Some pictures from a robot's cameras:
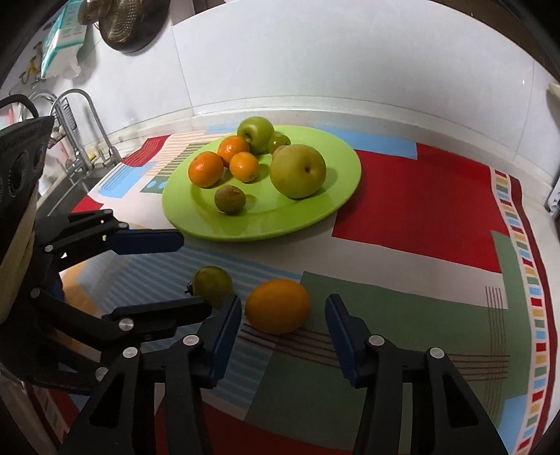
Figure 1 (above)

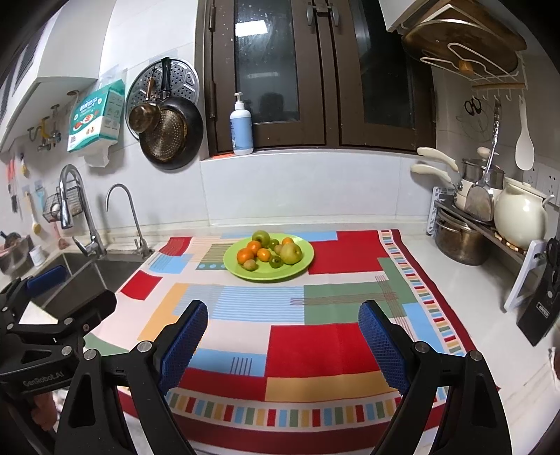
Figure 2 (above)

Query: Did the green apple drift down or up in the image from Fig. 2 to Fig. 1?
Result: Up
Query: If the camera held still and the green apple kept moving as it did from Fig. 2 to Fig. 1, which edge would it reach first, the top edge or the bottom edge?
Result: The top edge
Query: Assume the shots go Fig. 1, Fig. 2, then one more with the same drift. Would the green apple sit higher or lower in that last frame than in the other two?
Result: Lower
